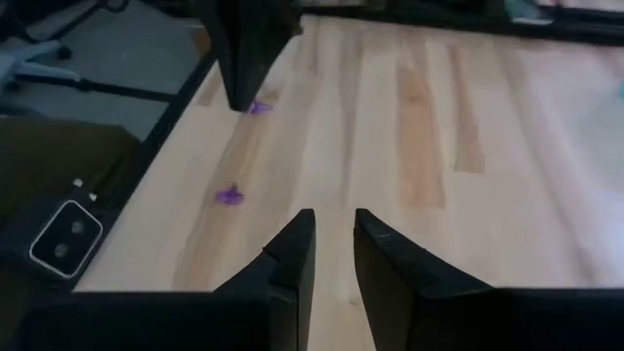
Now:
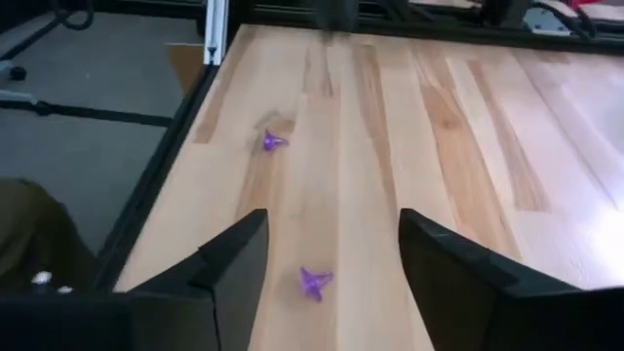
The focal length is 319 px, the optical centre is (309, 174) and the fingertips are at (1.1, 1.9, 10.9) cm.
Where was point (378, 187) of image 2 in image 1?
[339, 146]
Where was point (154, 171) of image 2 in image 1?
[162, 129]
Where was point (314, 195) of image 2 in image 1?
[283, 153]
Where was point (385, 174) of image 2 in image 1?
[347, 136]
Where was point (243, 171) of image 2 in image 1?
[232, 127]
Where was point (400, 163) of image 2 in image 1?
[361, 132]
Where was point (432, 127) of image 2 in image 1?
[398, 103]
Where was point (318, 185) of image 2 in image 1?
[288, 144]
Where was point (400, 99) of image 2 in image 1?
[375, 78]
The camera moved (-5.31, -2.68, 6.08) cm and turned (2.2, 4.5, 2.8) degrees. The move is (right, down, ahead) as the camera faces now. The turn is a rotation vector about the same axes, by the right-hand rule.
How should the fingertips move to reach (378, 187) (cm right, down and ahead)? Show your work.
Same point in image 1: (339, 146)
Lens distortion: small
Without the rotation = (339, 146) rotated by (-2.2, -4.5, -2.8) degrees = (313, 158)
Shift in x = 313 - 378 = -65 px
Pixels from centre = 313 - 309 = 4 px
Depth = (focal length * move right - pixels from centre * move ahead) / shift = (319 * (-5.31) - 4 * 6.08) / (-65) = (-1693.89 - 24.32) / (-65) = -1718.21 / (-65) = 26.4 cm
Right of the camera = (x - centre x) * depth / focal length = (378 - 309) * 26.4 / 319 = 5.7 cm
Down from the camera = (y - centre y) * depth / focal length = (187 - 174) * 26.4 / 319 = 1.1 cm
From the fingertips = (right, down, depth) - fingertips = (5.7, 1.1, 26.4) - (1.1, 1.9, 10.9) = (4.6, -0.8, 15.5) cm
Between the fingers? no
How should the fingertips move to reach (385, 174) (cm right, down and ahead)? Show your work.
Same point in image 1: (347, 136)
Lens distortion: small
Without the rotation = (347, 136) rotated by (-2.2, -4.5, -2.8) degrees = (320, 147)
Shift in x = 320 - 385 = -65 px
Pixels from centre = 320 - 309 = 11 px
Depth = (focal length * move right - pixels from centre * move ahead) / shift = (319 * (-5.31) - 11 * 6.08) / (-65) = (-1693.89 - 66.88) / (-65) = -1760.77 / (-65) = 27.1 cm
Right of the camera = (x - centre x) * depth / focal length = (385 - 309) * 27.1 / 319 = 6.5 cm
Down from the camera = (y - centre y) * depth / focal length = (174 - 174) * 27.1 / 319 = 0.0 cm
From the fingertips = (right, down, depth) - fingertips = (6.5, 0.0, 27.1) - (1.1, 1.9, 10.9) = (5.4, -1.9, 16.2) cm
Between the fingers? no
